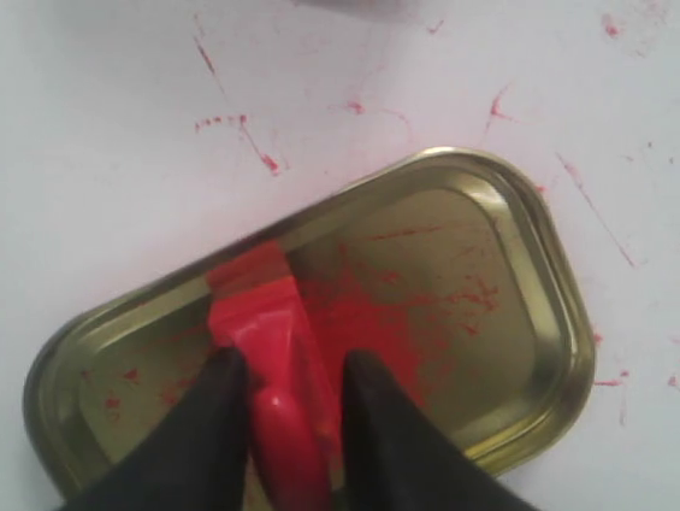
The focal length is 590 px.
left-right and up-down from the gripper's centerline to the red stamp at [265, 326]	5 mm left, then 16 mm up
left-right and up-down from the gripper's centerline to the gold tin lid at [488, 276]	53 mm right, then 13 mm up
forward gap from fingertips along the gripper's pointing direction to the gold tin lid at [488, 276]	45 mm
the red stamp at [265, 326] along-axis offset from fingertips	12 mm
